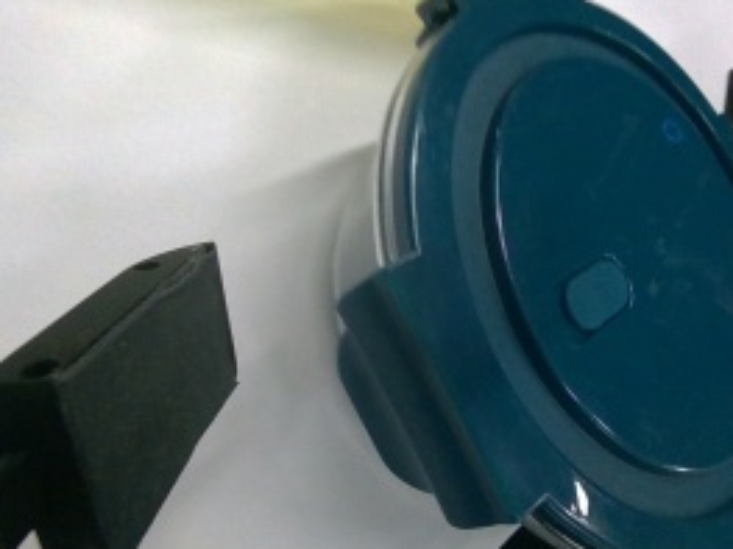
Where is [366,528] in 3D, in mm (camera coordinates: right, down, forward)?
(0, 66, 157)

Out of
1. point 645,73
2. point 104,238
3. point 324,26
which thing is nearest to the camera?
point 104,238

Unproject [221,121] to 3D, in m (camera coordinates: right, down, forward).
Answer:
(-0.039, -0.042, 0.173)

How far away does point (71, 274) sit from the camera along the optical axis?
0.469 feet

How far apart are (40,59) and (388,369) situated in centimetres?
11.3

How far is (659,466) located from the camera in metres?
0.12

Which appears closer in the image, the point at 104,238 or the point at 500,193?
the point at 500,193

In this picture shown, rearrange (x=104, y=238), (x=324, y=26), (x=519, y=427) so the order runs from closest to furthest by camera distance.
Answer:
(x=519, y=427), (x=104, y=238), (x=324, y=26)

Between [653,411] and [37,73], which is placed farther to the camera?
[37,73]

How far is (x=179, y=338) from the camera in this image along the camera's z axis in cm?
8.5

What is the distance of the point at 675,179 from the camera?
15.9 centimetres

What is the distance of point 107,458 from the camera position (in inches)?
2.73

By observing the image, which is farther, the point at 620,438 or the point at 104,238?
the point at 104,238

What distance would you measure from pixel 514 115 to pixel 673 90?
0.259 ft

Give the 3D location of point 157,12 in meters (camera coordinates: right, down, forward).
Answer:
(-0.055, -0.071, 0.174)

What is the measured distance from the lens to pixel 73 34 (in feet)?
0.53

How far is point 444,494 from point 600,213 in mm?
73

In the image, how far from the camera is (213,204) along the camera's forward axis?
0.16 meters

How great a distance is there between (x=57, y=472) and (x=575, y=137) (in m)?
0.12

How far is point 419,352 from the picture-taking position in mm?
104

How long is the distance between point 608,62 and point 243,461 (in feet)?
0.46

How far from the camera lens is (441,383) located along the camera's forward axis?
10.3 cm

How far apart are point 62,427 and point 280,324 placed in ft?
0.32
